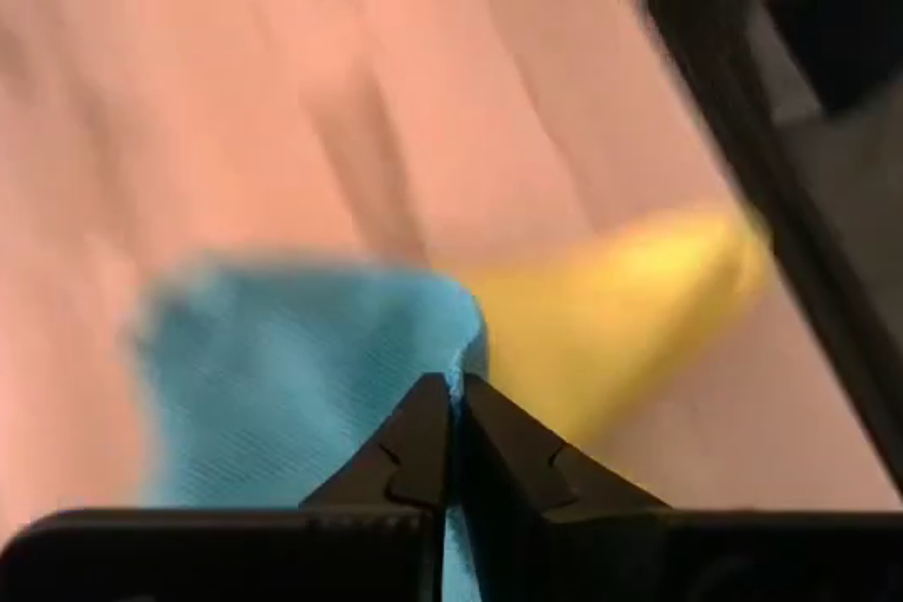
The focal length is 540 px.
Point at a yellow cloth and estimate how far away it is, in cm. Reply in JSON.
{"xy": [603, 312], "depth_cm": 17.0}
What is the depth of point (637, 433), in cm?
17.8
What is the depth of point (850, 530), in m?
0.035
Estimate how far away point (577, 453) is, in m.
0.071
